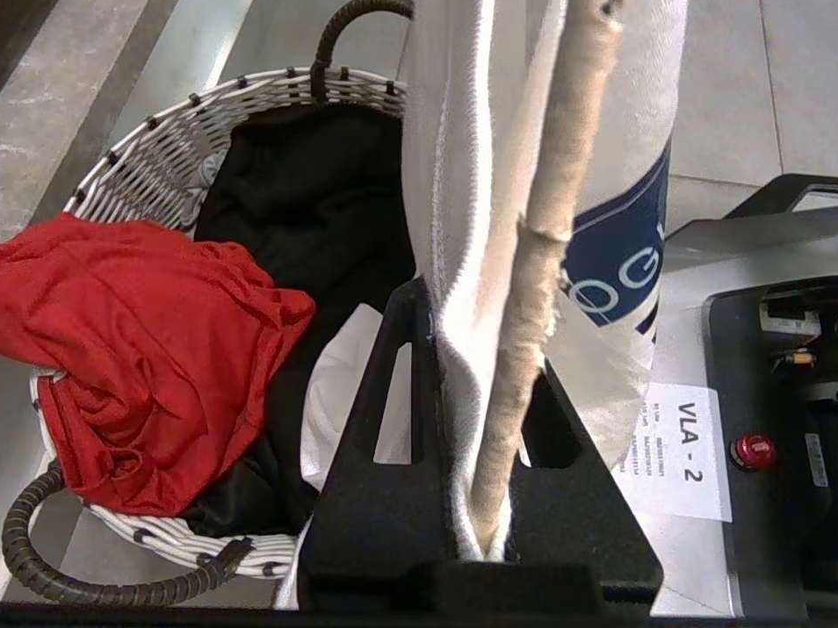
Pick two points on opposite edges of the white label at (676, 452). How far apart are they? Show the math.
Actual size: about 10.4 cm
Endpoints: (669, 515), (685, 385)
Apparent size = sqrt((685 - 669)^2 + (515 - 385)^2) = 131 px
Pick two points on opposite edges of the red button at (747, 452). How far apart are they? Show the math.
Actual size: about 3.4 cm
Endpoints: (730, 454), (776, 450)
Apparent size = sqrt((776 - 730)^2 + (454 - 450)^2) = 46 px
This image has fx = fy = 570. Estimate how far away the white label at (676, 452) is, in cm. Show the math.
Depth = focal length * actual size / apparent size = 570 * 10.4 / 131 = 45.3 cm
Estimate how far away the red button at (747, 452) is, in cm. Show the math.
Depth = focal length * actual size / apparent size = 570 * 3.4 / 46 = 42.1 cm
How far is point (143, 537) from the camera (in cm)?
33.5
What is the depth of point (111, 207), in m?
0.45
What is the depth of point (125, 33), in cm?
57.7
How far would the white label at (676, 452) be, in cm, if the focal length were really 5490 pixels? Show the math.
Depth = focal length * actual size / apparent size = 5490 * 10.4 / 131 = 435.8 cm
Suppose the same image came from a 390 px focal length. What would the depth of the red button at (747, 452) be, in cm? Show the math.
Depth = focal length * actual size / apparent size = 390 * 3.4 / 46 = 28.8 cm
